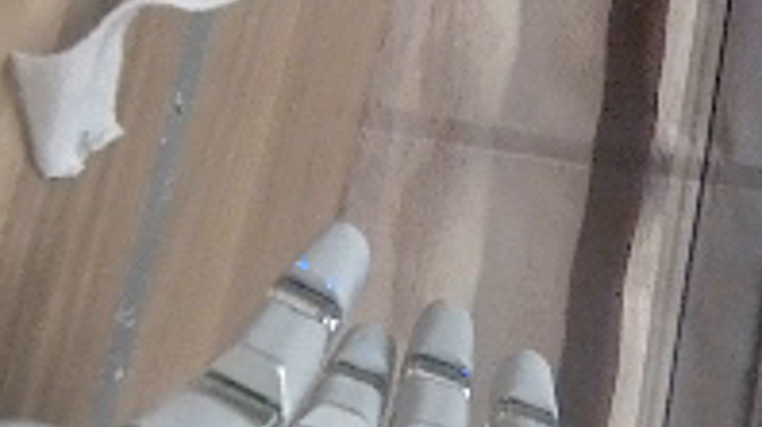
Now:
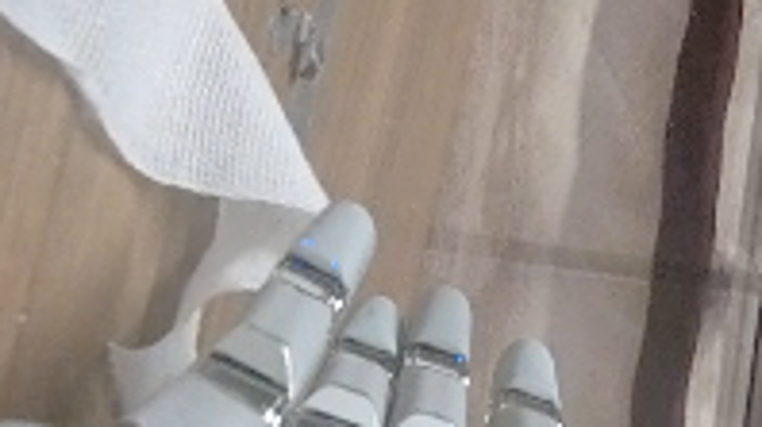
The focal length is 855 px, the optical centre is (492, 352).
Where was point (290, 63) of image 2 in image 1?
out of view
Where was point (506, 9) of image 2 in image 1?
out of view
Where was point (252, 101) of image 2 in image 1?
out of view
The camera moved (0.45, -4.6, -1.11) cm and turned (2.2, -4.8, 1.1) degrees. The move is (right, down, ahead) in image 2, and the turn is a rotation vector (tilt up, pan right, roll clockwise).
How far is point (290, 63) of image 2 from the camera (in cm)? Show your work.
Same point in image 1: out of view, so can't triangulate
Depth: about 26.9 cm
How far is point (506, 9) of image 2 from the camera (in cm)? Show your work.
Same point in image 1: out of view, so can't triangulate
Depth: about 55.9 cm
